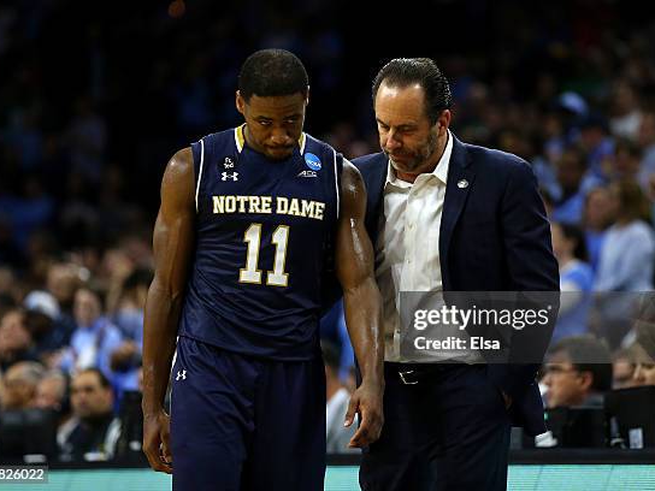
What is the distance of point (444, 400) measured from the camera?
9.73m

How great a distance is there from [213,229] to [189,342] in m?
0.38

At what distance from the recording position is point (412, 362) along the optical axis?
979 centimetres

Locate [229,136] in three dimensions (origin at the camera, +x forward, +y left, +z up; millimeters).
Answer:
(9587, 328, 364)

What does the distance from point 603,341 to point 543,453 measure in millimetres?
771

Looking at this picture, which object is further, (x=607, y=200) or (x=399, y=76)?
(x=607, y=200)

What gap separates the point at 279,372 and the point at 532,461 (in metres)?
2.70

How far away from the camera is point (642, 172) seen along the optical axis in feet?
69.7

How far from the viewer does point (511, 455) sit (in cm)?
1188

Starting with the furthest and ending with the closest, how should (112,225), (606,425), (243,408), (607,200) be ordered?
(112,225) > (607,200) > (606,425) > (243,408)

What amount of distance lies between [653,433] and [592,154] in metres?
11.1

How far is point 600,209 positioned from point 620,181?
0.31m

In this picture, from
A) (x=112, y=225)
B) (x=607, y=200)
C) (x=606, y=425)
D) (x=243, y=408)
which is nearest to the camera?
(x=243, y=408)

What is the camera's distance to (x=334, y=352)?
16.1 m

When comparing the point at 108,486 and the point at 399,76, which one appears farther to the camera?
the point at 108,486

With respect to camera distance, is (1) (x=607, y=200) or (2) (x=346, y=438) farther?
(1) (x=607, y=200)

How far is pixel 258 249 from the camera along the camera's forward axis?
9.37 meters

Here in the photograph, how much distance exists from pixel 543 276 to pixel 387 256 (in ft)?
2.14

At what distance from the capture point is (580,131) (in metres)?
23.5

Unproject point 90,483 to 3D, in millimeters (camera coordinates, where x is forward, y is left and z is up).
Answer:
(12783, 1055, -1060)

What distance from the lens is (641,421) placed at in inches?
470

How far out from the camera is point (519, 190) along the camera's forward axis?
385 inches

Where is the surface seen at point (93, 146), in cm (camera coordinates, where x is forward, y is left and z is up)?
(3051, 249, 106)
